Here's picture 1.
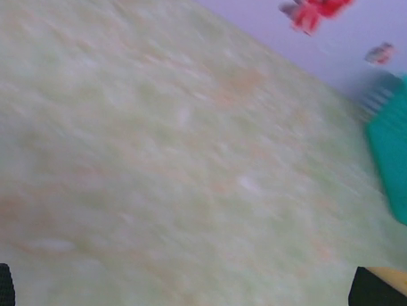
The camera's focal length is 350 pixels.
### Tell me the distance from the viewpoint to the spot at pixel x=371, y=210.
It's 519 mm away.

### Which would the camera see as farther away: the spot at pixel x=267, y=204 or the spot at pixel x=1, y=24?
I'd go with the spot at pixel x=267, y=204.

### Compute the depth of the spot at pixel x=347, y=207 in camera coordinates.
Depth: 485 mm.

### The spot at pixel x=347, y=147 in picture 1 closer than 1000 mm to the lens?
yes

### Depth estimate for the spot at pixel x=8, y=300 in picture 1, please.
It's 89 mm away.

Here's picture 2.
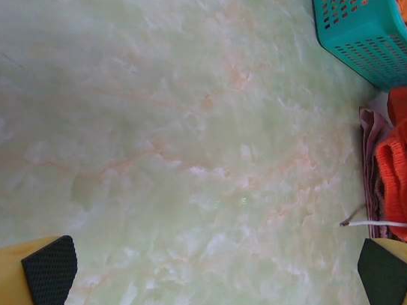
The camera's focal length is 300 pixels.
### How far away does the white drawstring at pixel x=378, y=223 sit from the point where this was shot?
389 mm or so.

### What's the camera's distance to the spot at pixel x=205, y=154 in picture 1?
376 mm, roughly.

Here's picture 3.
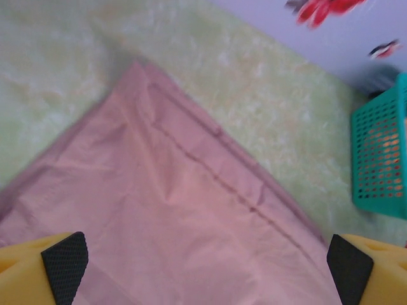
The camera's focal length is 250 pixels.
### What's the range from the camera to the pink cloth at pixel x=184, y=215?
298 mm, roughly.

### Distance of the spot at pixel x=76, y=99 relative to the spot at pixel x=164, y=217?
About 159 mm.

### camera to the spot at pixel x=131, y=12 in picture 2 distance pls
The spot at pixel x=131, y=12 in picture 2 sits about 203 mm away.

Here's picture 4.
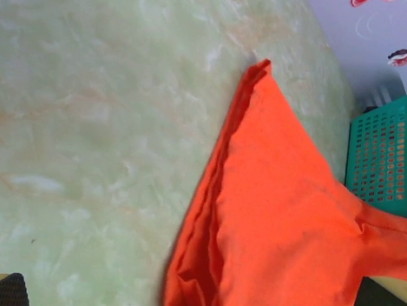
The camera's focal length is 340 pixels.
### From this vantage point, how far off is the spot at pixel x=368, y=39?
568 mm.

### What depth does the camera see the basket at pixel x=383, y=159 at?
Roughly 545 mm.

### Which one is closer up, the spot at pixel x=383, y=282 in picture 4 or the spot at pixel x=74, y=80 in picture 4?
Looks like the spot at pixel x=383, y=282 in picture 4.

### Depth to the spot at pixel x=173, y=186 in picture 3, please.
297 mm.

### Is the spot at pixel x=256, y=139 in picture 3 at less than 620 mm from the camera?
yes

